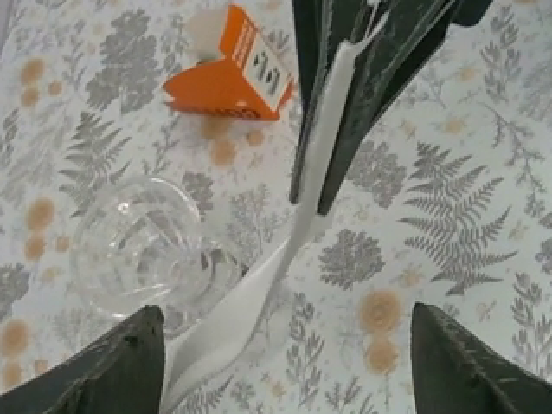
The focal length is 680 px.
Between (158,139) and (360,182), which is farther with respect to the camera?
(158,139)

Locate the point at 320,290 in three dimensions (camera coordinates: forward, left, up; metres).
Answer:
(0.639, -0.043, -0.079)

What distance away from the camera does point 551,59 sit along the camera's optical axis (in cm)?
64.1

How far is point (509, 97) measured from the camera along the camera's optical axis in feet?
2.104

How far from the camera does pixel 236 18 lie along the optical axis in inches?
24.56

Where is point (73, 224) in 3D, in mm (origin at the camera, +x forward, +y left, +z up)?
(780, 231, -20)

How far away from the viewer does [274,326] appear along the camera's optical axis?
25.29 inches

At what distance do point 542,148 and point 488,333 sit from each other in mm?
178

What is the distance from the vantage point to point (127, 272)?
50.0 centimetres

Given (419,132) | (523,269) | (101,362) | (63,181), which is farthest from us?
(63,181)

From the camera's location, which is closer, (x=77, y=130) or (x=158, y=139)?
(x=158, y=139)

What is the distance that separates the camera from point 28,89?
89.6 cm

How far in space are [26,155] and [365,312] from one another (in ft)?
1.585

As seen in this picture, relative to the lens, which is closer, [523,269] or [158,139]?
[523,269]

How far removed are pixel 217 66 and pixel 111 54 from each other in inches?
11.07

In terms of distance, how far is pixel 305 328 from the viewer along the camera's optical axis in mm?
630

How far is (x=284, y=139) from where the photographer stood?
2.356 feet

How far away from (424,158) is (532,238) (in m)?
0.127

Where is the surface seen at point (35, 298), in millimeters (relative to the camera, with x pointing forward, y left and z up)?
(760, 269, -103)

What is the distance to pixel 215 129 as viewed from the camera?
0.757 m

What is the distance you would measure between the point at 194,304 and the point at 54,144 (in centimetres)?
40.7

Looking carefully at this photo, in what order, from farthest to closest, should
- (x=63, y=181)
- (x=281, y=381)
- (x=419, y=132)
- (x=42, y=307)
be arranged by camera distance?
(x=63, y=181) → (x=42, y=307) → (x=419, y=132) → (x=281, y=381)

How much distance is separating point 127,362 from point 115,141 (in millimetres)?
717
